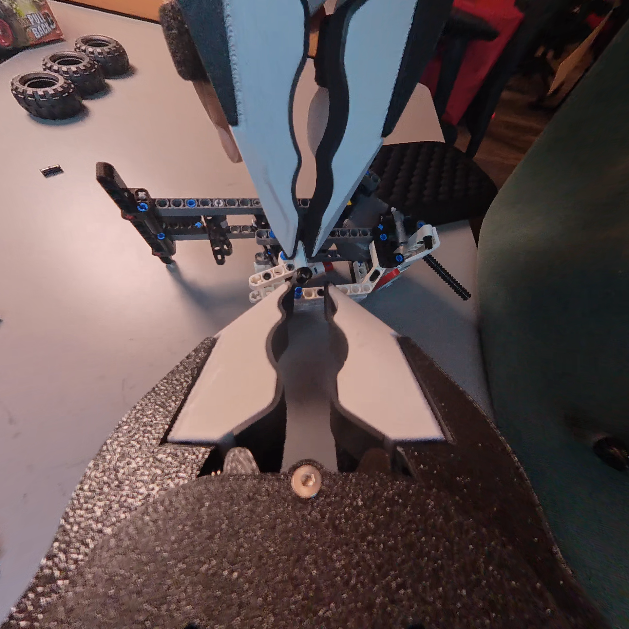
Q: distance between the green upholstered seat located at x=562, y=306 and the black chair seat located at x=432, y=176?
208 mm
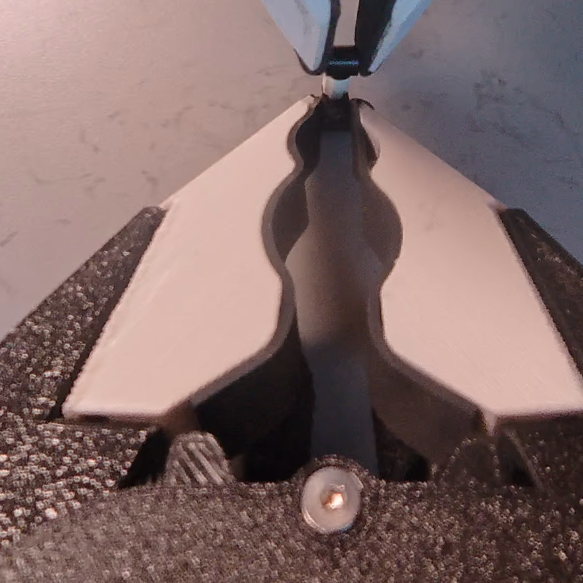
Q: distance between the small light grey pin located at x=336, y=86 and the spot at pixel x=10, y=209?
90 mm
